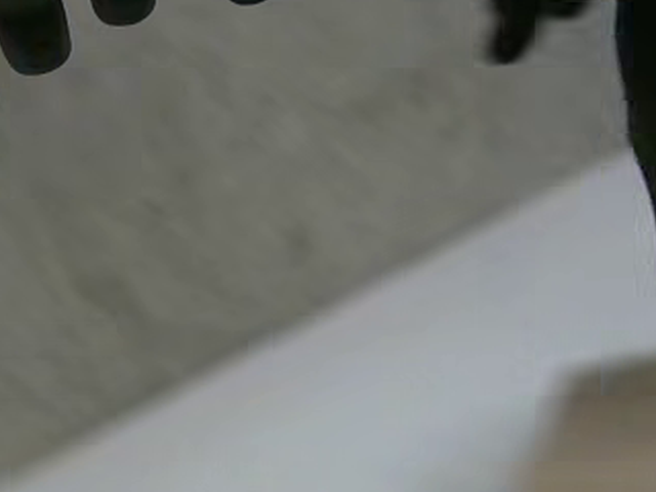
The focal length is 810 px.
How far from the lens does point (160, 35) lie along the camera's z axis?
684 millimetres

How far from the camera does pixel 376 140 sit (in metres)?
0.789

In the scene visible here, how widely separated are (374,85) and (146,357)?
0.338 meters

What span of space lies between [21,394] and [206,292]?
0.177 meters

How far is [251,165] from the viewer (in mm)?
725

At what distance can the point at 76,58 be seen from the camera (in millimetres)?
649

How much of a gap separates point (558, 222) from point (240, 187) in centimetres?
30.6

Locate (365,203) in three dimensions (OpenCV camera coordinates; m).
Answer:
(0.035, -0.039, 0.784)

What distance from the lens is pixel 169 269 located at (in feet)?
2.249

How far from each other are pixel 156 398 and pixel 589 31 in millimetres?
620

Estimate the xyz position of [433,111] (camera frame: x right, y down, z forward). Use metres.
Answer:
(0.104, -0.133, 0.823)

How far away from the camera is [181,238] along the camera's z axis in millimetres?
691

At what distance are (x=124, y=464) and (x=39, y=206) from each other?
0.713 feet

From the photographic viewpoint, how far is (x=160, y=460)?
55.4 cm

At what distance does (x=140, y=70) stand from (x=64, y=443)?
0.316m

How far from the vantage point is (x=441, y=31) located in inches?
32.57

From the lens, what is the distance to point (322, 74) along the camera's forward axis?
0.761 metres

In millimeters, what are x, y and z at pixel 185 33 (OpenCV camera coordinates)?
(-123, -181, 696)
